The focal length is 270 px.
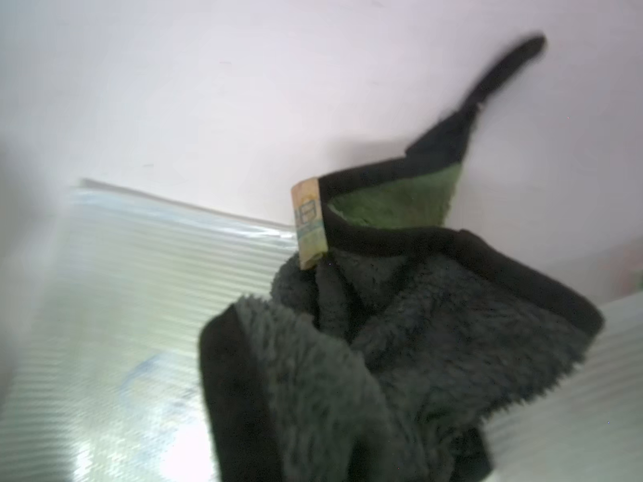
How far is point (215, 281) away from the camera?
133 mm

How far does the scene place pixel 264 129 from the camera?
0.444ft

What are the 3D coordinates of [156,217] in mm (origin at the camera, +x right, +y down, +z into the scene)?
(-86, -11, 137)

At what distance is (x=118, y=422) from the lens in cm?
13.3

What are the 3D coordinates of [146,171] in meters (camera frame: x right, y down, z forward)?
(-0.092, -0.034, 0.139)

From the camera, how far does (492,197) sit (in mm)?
126

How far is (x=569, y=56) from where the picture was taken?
0.127 m

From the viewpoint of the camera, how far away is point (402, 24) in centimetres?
13.3

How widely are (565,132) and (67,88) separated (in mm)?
255

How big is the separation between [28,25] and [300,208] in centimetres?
19.8

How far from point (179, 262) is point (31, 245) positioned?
8.7 centimetres

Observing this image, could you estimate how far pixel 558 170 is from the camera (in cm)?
12.4

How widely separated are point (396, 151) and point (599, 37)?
0.333 ft

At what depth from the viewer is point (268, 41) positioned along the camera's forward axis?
0.138 m

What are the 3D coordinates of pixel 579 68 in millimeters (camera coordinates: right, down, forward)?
(117, -73, 126)

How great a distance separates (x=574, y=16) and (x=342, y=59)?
0.350 feet

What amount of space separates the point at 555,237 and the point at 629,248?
30mm

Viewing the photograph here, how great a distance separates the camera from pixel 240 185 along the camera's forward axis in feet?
0.442
